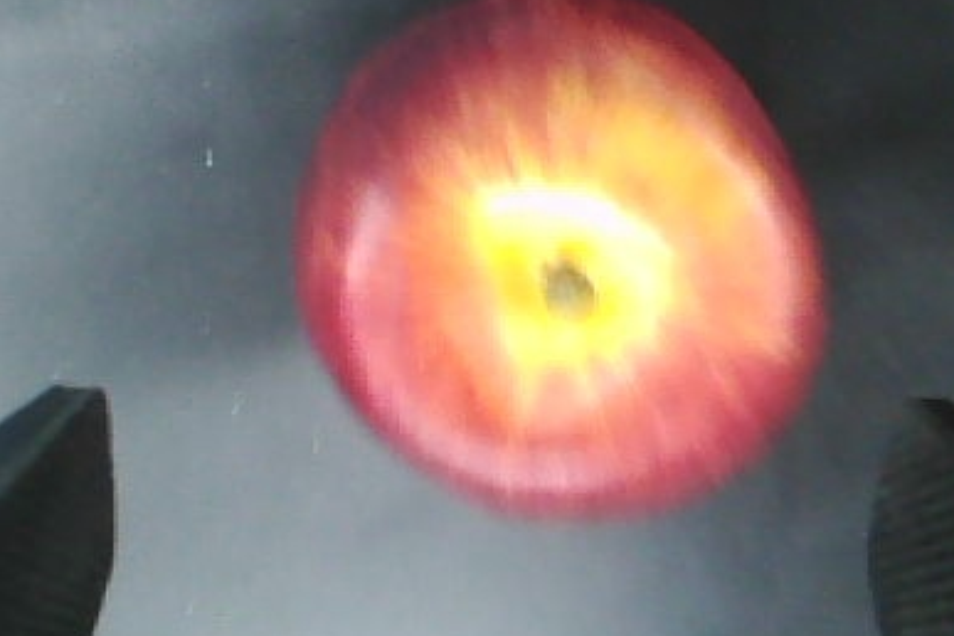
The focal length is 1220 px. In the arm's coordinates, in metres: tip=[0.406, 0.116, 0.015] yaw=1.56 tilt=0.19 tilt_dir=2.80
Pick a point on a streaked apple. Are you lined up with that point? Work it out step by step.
Streaked apple: pixel (560, 255)
Spot straight below the gripper: (489, 339)
Offset right in the picture ≈ 0.010 m
Offset up in the picture ≈ 0.011 m
Picture right, in the arm's axes = (cos(yaw), sin(yaw)) = (cos(1.56), sin(1.56)) = (0.011, 1.000)
Picture up, in the arm's axes = (-sin(yaw), cos(yaw)) = (-1.000, 0.011)
Move = offset right × picture right + offset up × picture up = 0.010 × (0.011, 1.000) + 0.011 × (-1.000, 0.011) = (-0.011, 0.010) m
Target = tip + move = (0.406, 0.116) + (-0.011, 0.010) = (0.395, 0.126) m
Length of the move = √((-0.011)² + 0.010²) = 0.015 m
Lined up (within 0.02 m)? 0.015 < 0.02, so yes
